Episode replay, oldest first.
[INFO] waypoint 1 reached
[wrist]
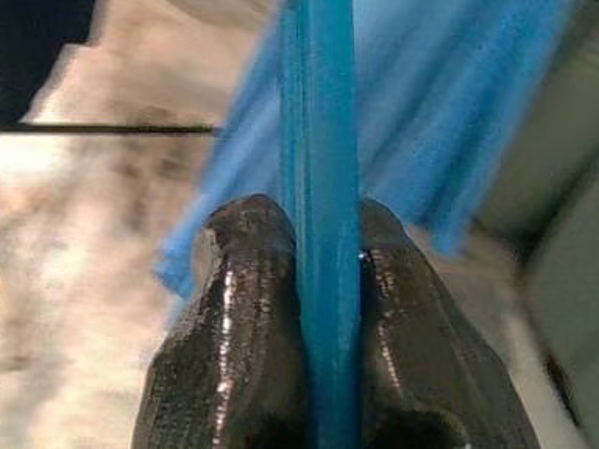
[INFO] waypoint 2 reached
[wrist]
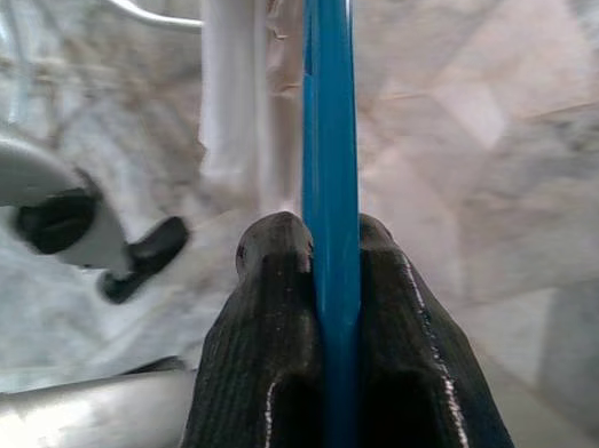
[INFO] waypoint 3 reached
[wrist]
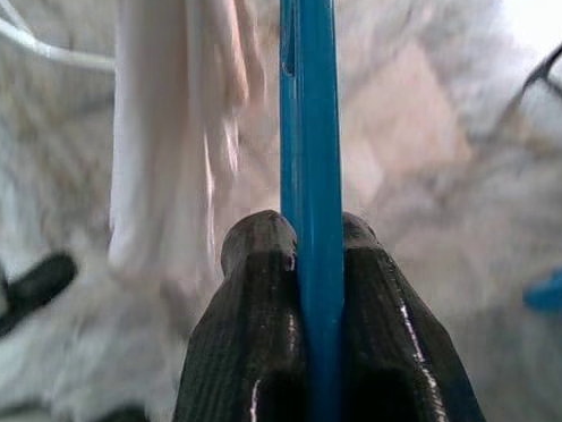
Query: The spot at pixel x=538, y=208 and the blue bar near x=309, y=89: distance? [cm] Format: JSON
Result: {"value_cm": 98.1}
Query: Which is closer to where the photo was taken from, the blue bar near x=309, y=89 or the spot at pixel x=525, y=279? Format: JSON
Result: {"value": "blue bar near x=309, y=89"}
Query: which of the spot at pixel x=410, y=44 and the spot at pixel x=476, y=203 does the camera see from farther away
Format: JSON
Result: {"value": "spot at pixel x=410, y=44"}
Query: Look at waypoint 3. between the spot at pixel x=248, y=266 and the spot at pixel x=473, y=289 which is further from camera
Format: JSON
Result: {"value": "spot at pixel x=473, y=289"}
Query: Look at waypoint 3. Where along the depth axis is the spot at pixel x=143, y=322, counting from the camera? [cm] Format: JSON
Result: {"value_cm": 74.5}
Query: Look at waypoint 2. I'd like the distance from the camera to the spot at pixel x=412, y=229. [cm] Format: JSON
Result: {"value_cm": 77.4}
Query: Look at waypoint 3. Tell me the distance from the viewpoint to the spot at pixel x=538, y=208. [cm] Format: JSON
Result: {"value_cm": 91.5}
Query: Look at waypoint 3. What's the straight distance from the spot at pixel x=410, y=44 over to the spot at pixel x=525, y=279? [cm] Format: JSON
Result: {"value_cm": 55.8}
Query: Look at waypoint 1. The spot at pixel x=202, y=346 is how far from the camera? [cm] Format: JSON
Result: {"value_cm": 6.2}
